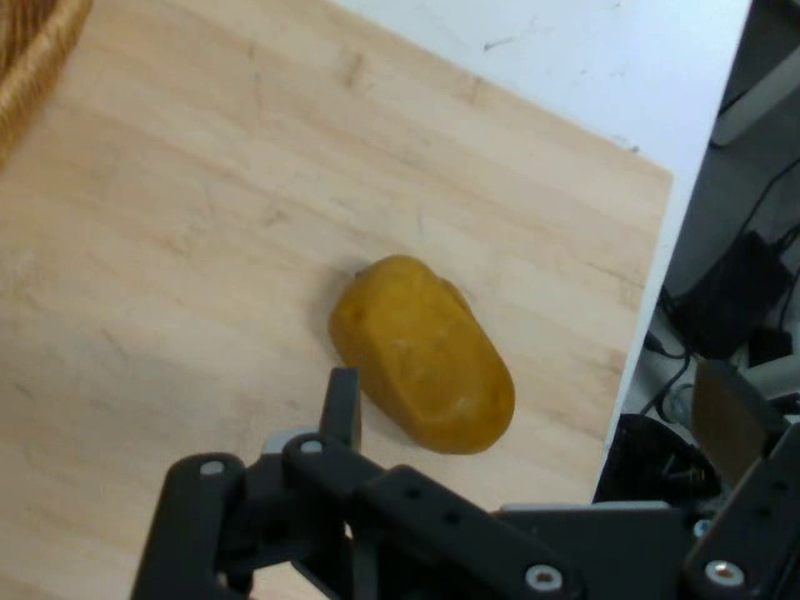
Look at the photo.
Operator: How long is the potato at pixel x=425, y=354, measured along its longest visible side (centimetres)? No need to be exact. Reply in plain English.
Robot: In real life, the potato at pixel x=425, y=354 is about 9 cm long.
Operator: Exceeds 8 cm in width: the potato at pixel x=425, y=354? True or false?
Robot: false
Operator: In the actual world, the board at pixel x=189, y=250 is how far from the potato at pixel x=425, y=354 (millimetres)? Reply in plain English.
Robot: From the board at pixel x=189, y=250 to the potato at pixel x=425, y=354 it is 121 mm.
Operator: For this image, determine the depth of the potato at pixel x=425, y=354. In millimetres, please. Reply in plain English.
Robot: In this image, the depth of the potato at pixel x=425, y=354 is roughly 305 mm.
